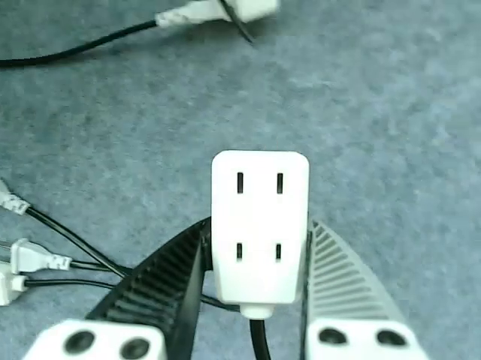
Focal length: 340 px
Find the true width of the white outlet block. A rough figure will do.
3 cm
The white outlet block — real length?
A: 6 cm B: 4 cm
A: 6 cm
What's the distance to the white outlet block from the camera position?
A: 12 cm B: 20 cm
A: 12 cm
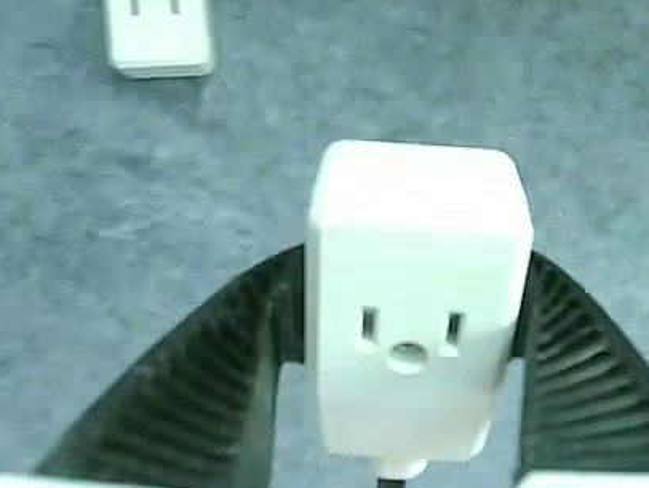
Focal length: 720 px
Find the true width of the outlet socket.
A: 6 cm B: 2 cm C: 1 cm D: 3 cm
D: 3 cm
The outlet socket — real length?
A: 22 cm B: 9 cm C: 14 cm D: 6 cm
D: 6 cm
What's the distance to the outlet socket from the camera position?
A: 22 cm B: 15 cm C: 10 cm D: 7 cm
C: 10 cm
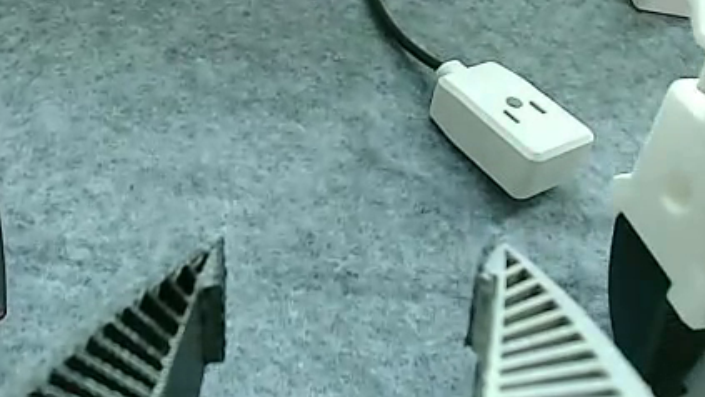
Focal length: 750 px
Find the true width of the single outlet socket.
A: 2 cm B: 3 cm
B: 3 cm
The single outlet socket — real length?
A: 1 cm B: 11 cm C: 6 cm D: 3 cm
C: 6 cm
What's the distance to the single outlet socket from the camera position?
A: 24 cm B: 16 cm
A: 24 cm
